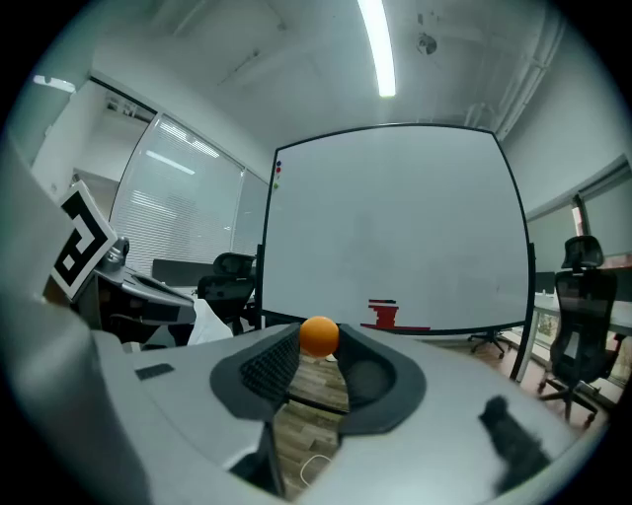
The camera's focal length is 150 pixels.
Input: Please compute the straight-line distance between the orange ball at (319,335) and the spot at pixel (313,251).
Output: Approximately 50.4 cm
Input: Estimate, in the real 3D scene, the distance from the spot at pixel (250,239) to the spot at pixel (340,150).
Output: Approximately 188.7 cm
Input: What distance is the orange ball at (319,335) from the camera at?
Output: Approximately 10.2 cm
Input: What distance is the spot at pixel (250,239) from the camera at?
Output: Approximately 211.4 cm
